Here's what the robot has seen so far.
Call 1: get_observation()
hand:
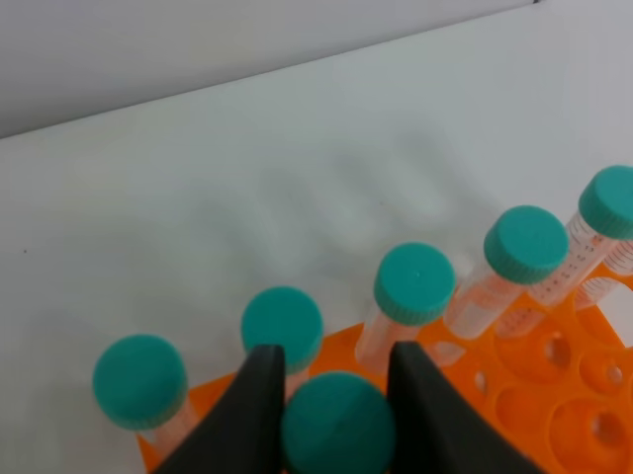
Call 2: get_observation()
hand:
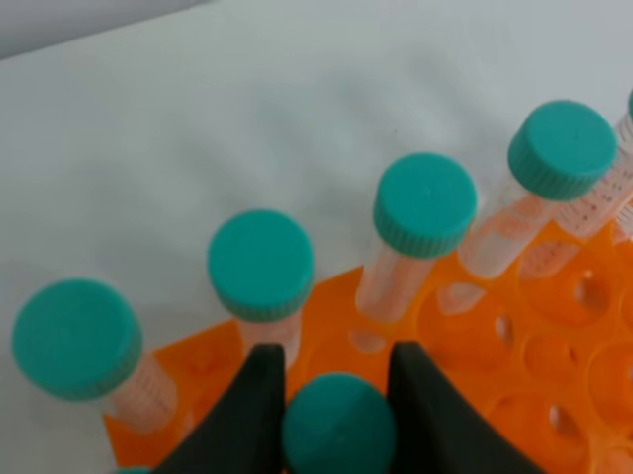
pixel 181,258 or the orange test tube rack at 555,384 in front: orange test tube rack at 555,384
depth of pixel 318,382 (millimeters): 108
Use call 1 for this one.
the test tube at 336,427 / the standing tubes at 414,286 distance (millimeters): 83
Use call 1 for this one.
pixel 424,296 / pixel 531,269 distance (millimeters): 34
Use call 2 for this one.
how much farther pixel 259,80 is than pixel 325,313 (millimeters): 117
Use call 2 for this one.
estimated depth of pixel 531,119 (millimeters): 151
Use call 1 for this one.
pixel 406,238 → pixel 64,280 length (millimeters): 179
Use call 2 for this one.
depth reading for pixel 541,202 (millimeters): 157
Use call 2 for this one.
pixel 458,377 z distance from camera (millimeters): 188
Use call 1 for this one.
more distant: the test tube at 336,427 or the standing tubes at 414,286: standing tubes
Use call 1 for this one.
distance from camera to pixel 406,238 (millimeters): 334
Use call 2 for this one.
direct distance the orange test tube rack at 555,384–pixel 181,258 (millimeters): 161
